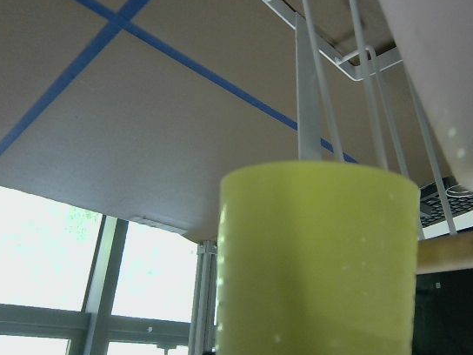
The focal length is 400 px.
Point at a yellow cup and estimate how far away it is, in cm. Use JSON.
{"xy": [316, 243], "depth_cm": 8.4}
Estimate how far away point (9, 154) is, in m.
0.46
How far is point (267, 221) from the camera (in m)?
0.09
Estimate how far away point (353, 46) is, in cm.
29.7
